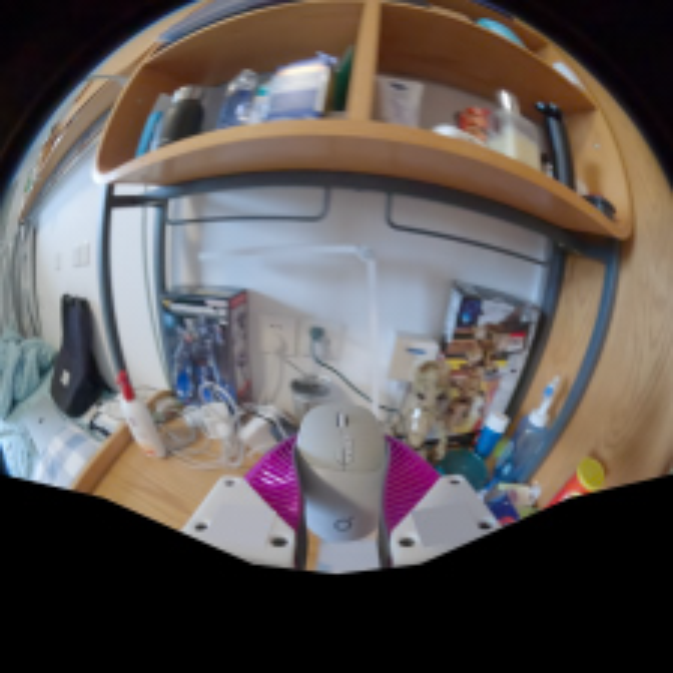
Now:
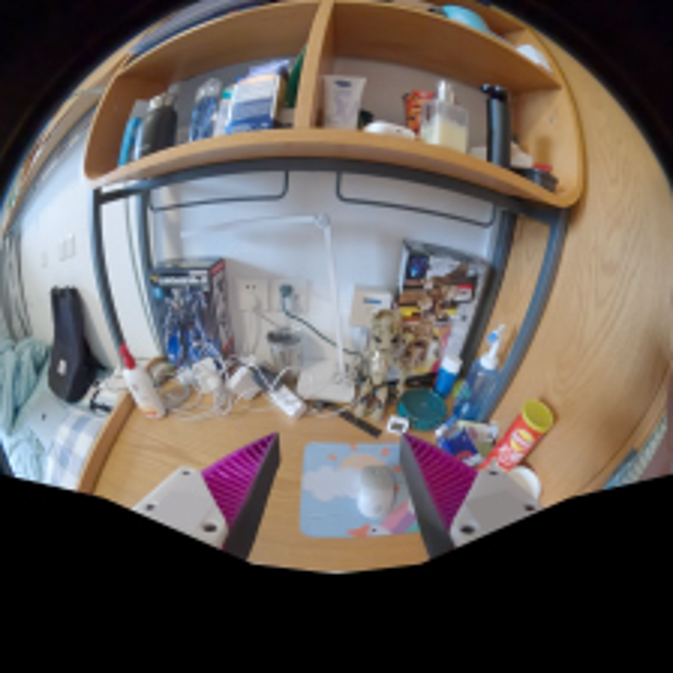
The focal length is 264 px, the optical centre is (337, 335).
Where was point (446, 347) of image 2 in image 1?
[491, 402]
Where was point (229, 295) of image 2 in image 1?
[250, 334]
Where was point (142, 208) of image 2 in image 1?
[160, 224]
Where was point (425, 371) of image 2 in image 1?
[466, 429]
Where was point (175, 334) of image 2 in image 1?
[185, 369]
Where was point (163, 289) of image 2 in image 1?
[175, 317]
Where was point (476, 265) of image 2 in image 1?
[529, 311]
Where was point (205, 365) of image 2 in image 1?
[216, 408]
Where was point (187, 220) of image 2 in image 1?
[209, 239]
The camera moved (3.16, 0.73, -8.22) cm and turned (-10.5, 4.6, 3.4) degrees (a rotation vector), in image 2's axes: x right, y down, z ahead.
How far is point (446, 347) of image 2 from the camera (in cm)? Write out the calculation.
Same point in image 1: (491, 402)
Lens distortion: too large to triangulate
Depth by eye ≈ 61.0 cm
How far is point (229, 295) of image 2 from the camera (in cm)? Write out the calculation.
Same point in image 1: (250, 334)
Lens distortion: too large to triangulate
Depth by eye ≈ 62.5 cm
